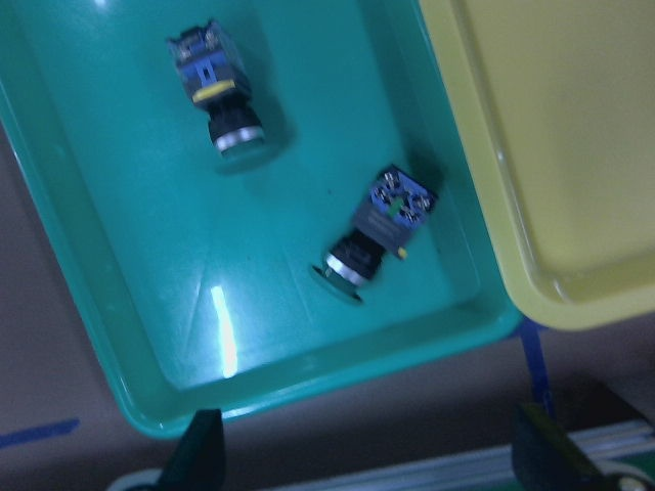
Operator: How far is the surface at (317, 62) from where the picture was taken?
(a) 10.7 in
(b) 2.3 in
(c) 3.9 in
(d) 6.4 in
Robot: a
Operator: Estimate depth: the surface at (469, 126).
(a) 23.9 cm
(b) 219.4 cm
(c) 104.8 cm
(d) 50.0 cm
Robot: a
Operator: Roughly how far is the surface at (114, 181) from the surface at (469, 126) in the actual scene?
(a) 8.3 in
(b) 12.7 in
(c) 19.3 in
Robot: a
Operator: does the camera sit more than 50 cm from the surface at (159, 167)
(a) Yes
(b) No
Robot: b
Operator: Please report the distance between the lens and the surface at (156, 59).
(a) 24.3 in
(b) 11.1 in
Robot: b
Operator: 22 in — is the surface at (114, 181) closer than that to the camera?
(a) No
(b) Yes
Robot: b
